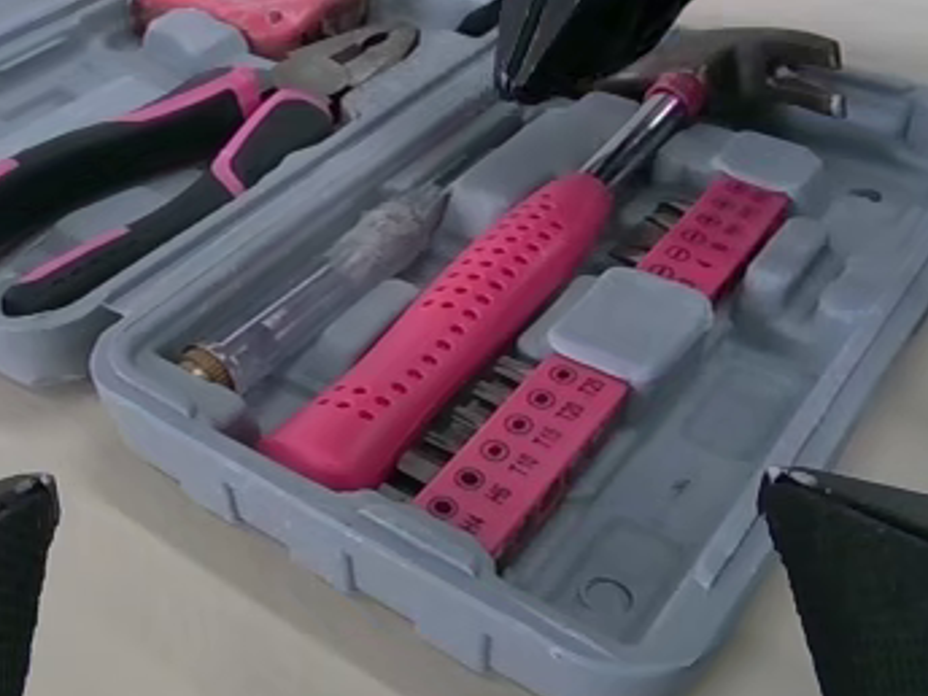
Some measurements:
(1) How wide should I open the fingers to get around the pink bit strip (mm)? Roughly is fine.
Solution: Approx. 17 mm.
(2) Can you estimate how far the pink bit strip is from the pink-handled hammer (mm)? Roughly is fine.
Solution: Approx. 32 mm.
